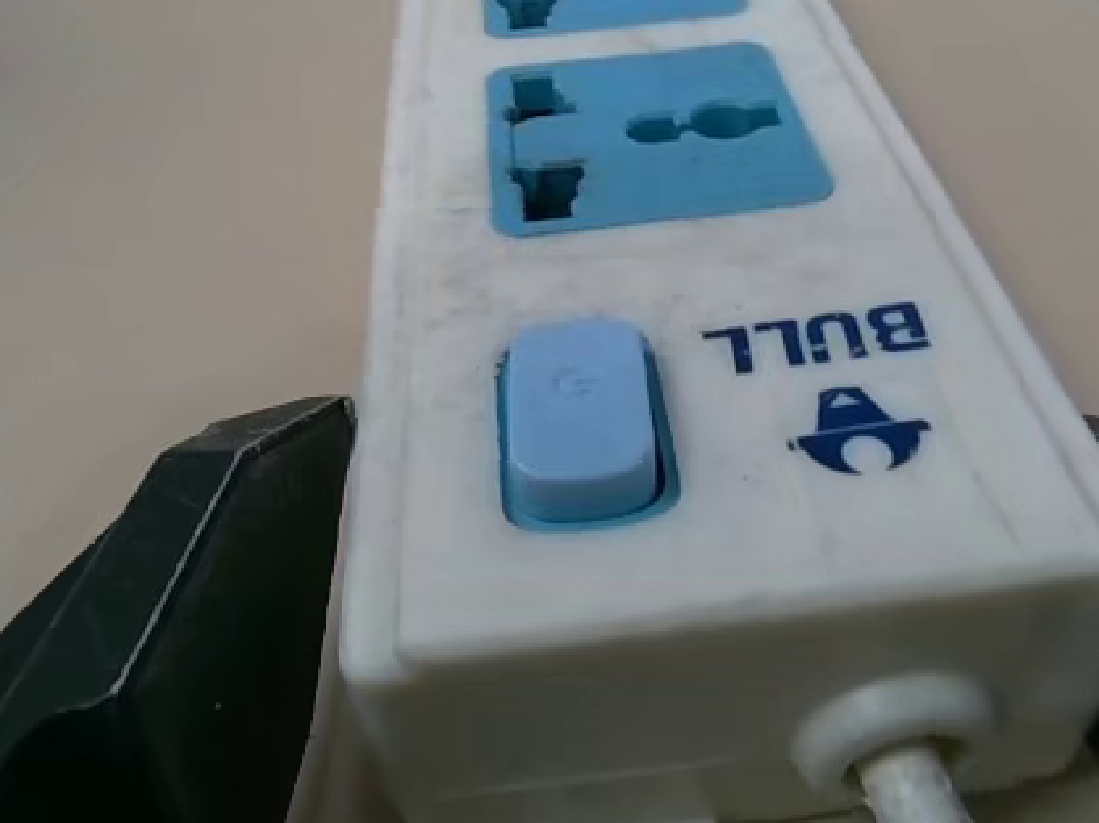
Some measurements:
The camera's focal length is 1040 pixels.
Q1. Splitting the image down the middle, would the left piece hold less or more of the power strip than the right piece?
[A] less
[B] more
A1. A

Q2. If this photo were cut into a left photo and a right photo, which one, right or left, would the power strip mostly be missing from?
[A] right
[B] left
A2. B

